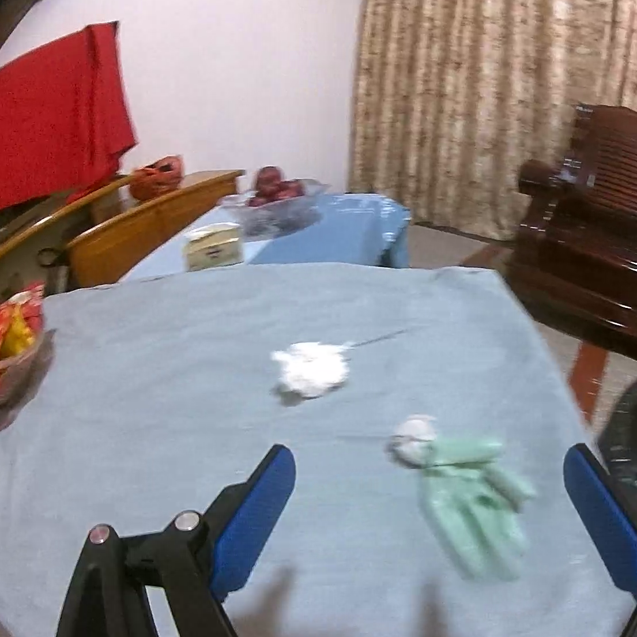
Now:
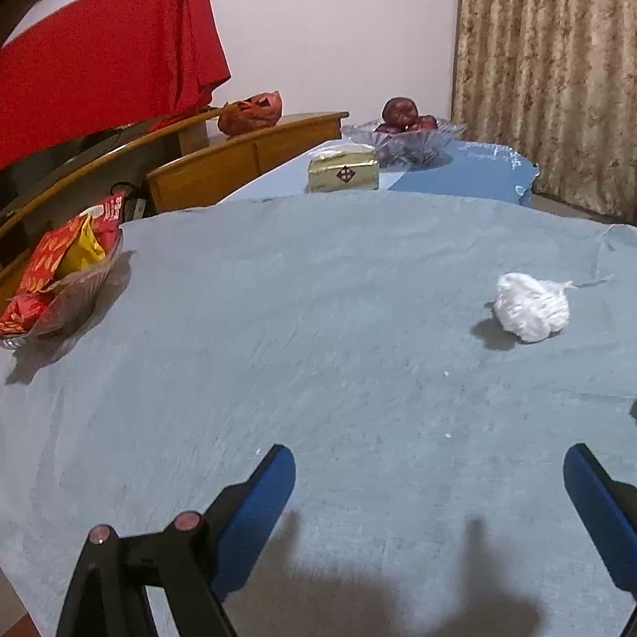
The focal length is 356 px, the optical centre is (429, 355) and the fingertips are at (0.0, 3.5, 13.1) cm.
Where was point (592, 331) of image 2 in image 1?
[374, 380]
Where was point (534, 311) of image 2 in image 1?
[307, 374]
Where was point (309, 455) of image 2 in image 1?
[160, 492]
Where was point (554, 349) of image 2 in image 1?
[330, 401]
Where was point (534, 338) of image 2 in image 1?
[314, 394]
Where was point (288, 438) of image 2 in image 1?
[149, 481]
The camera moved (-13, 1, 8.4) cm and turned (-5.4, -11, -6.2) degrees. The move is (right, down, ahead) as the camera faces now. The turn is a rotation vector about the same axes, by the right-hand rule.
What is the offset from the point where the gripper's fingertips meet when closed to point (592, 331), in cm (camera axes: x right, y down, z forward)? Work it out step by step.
Same point in image 1: (374, 380)
Lens distortion: too large to triangulate
Depth by eye ≈ 28.4 cm
Right of the camera ≈ 14.0 cm
Down from the camera ≈ -2.1 cm
From the fingertips = (right, down, depth) - fingertips = (14.0, -2.1, 28.4) - (0.0, 3.5, 13.1) = (14.0, -5.6, 15.3) cm
Between the fingers? no
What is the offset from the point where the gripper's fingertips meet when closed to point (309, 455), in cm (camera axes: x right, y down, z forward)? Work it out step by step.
Same point in image 1: (160, 492)
Lens distortion: too large to triangulate
Depth by eye ≈ 20.2 cm
Right of the camera ≈ -7.3 cm
Down from the camera ≈ 6.1 cm
From the fingertips = (right, down, depth) - fingertips = (-7.3, 6.1, 20.2) - (0.0, 3.5, 13.1) = (-7.3, 2.6, 7.1) cm
Between the fingers? no
